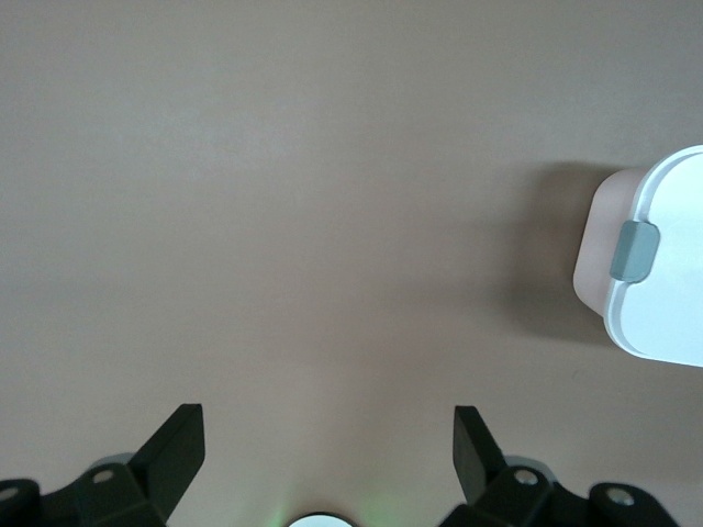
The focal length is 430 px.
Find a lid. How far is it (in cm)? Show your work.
Pixel: (655, 295)
Opposite edges: (653, 168), (653, 358)
Size in pixels = 358 - 168 = 190 px
Real size ~ 21.1 cm
Depth = focal length * real size / size in pixels = 430 * 21.1 / 190 = 47.8 cm
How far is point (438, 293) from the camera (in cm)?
62.3
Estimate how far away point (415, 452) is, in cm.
68.0
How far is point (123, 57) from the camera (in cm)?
55.7
